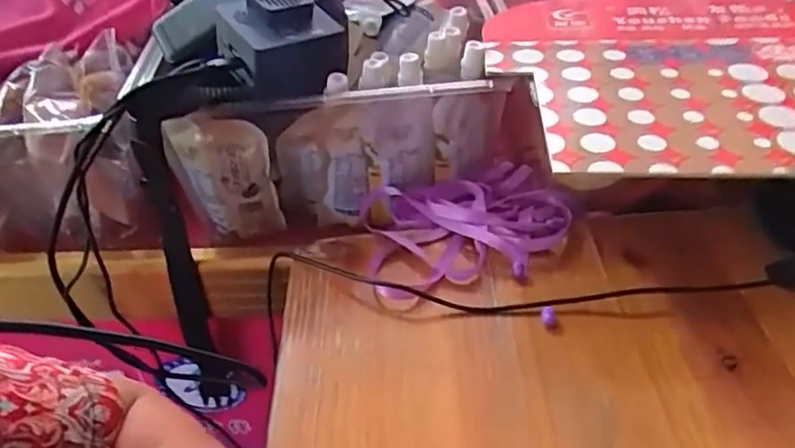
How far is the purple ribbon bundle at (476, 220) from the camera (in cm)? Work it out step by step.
Edges: (372, 232), (559, 192)
Physical span ~ 14.6 cm
Apparent span = sqrt((559 - 372)**2 + (232 - 192)**2) = 191 px
Focal length ~ 640 px
Distance = focal length * physical span / apparent span = 640 * 14.6 / 191 = 48.9 cm
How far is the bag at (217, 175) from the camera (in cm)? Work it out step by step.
Edges: (197, 113), (225, 235)
Physical span ~ 10.4 cm
Apparent span = sqrt((225 - 197)**2 + (235 - 113)**2) = 125 px
Distance = focal length * physical span / apparent span = 640 * 10.4 / 125 = 53.2 cm
